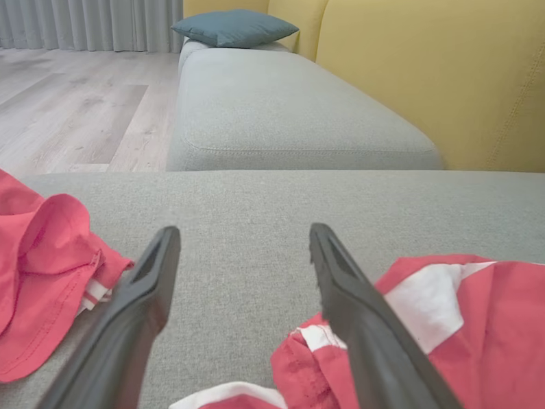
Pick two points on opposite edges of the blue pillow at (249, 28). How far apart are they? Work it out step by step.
True size ≈ 64.9 cm
Edges: (171, 28), (297, 28)
Apparent size = 297 − 171 = 126 px
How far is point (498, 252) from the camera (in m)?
0.310
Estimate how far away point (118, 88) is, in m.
2.155
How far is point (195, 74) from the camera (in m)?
1.035
